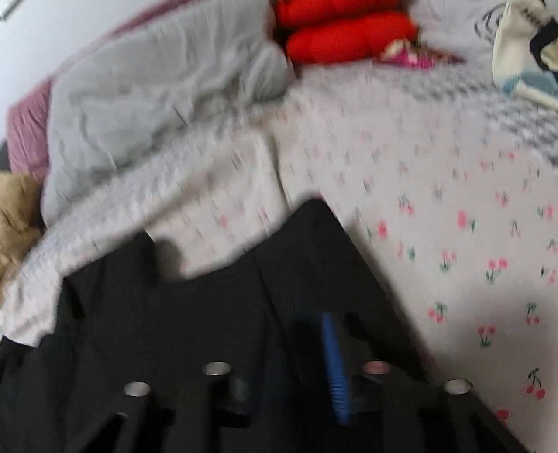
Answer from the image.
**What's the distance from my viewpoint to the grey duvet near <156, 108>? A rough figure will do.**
54 cm

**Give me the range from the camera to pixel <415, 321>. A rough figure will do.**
14 cm

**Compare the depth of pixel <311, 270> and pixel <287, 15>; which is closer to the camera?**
pixel <311, 270>

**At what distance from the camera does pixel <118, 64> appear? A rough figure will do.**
54 cm

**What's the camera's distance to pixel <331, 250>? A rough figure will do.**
17 cm

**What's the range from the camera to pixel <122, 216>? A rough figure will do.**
38 cm

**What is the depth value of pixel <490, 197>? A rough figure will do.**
15 cm

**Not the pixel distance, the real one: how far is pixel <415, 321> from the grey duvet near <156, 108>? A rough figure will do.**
63 cm

